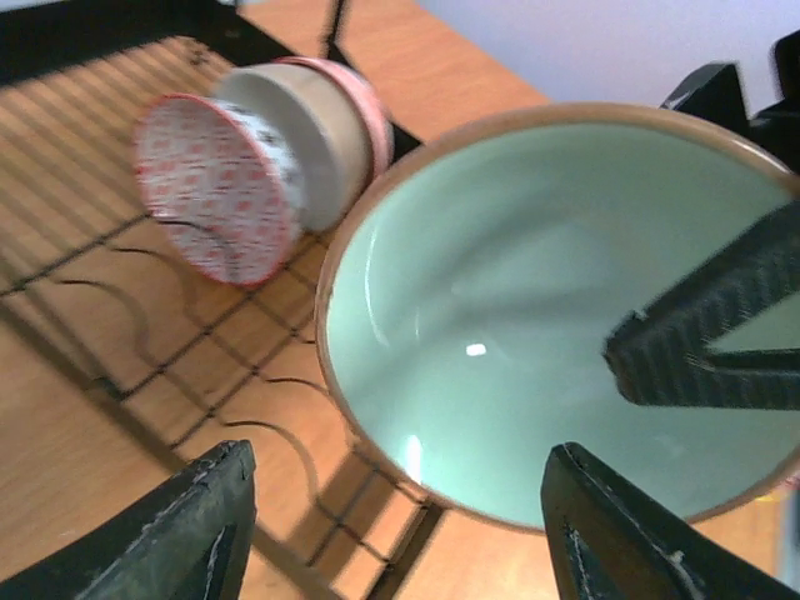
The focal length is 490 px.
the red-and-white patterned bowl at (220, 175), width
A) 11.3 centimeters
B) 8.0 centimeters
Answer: A) 11.3 centimeters
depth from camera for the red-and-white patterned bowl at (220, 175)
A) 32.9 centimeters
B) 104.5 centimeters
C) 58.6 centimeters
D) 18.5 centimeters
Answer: A) 32.9 centimeters
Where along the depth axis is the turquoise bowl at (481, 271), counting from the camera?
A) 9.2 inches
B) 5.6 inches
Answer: B) 5.6 inches
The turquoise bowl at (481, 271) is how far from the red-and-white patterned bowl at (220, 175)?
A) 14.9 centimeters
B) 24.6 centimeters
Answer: B) 24.6 centimeters
